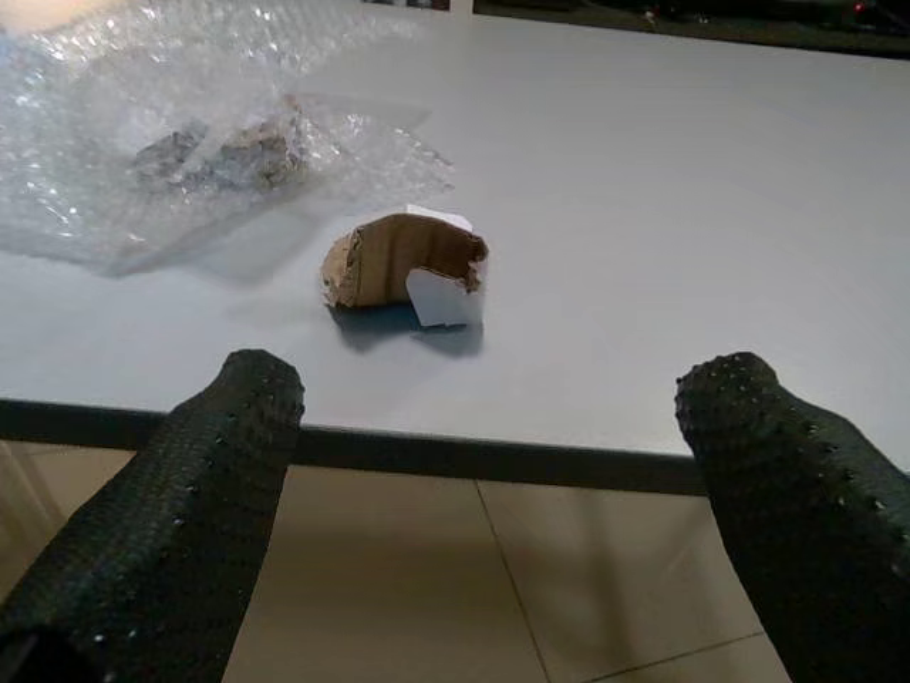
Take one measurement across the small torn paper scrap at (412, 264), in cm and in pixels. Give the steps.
Actual size ≈ 5.1 cm
Endpoints: (332, 247), (482, 279)
Apparent size = sqrt((482 - 332)^2 + (279 - 247)^2) = 153 px
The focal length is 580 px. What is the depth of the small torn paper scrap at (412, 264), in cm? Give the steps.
Distance = focal length * actual size / apparent size = 580 * 5.1 / 153 = 19.3 cm
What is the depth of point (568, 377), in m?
0.188
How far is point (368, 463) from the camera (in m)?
0.170
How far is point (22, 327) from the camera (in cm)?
17.8
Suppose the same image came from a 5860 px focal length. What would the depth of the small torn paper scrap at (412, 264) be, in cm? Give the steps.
Distance = focal length * actual size / apparent size = 5860 * 5.1 / 153 = 195.3 cm
